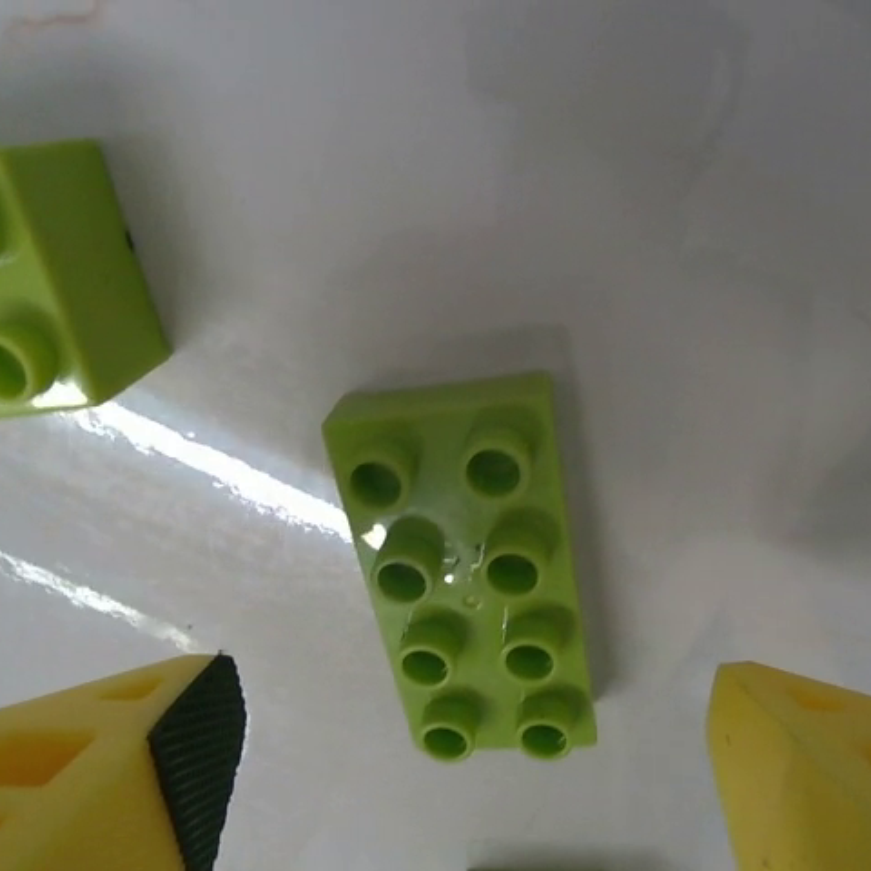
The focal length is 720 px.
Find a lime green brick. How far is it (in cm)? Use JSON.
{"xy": [449, 472], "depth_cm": 9.7}
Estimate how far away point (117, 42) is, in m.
0.088
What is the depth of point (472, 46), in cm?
8.3
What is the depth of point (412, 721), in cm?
11.7
